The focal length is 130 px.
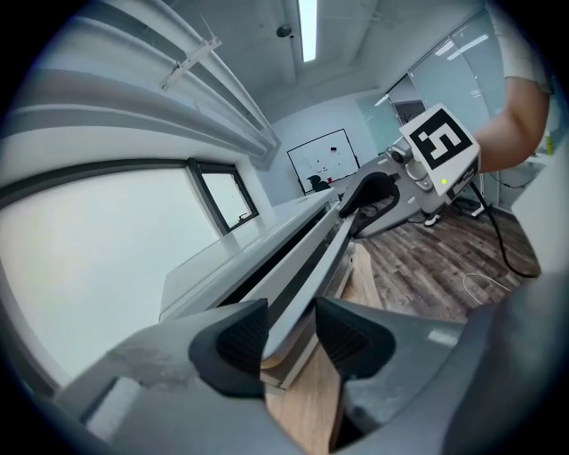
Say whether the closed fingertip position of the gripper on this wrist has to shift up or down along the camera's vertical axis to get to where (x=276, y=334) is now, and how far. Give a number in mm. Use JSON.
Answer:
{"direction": "down", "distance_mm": 23}

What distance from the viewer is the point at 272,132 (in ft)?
6.291

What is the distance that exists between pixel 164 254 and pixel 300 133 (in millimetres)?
2832

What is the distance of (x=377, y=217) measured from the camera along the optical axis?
160 millimetres

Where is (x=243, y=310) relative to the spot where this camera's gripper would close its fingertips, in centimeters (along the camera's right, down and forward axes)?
(-3.4, -0.5, -3.8)

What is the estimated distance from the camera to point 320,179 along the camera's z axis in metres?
2.443

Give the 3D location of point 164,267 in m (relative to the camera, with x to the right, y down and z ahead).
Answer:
(-0.863, 0.261, 0.748)

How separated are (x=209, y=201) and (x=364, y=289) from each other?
4.933ft

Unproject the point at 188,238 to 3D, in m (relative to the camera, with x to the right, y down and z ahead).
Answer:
(-0.854, 0.072, 1.031)

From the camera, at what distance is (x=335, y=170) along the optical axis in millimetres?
2341

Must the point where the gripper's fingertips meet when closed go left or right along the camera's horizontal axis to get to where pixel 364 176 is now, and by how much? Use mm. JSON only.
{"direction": "right", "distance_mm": 109}

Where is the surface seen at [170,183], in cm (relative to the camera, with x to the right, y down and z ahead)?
(-103.7, -42.2, 94.7)

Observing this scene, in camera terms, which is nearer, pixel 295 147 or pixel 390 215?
pixel 390 215

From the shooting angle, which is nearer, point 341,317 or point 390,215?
point 341,317

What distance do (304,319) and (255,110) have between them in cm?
178.5

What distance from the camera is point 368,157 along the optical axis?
87.13 inches

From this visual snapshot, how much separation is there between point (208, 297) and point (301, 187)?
2.680 m

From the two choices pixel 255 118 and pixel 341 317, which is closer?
pixel 341 317

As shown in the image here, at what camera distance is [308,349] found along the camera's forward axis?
0.709ft

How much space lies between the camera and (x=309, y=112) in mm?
2104

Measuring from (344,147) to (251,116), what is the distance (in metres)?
1.718

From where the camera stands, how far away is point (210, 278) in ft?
0.405

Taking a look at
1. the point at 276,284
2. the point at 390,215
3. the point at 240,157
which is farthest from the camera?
the point at 240,157

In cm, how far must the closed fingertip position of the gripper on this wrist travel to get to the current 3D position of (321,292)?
2.3

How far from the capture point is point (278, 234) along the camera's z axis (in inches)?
7.24

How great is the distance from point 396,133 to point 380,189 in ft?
10.886

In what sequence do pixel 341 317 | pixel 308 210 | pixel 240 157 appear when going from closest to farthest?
pixel 341 317 → pixel 308 210 → pixel 240 157
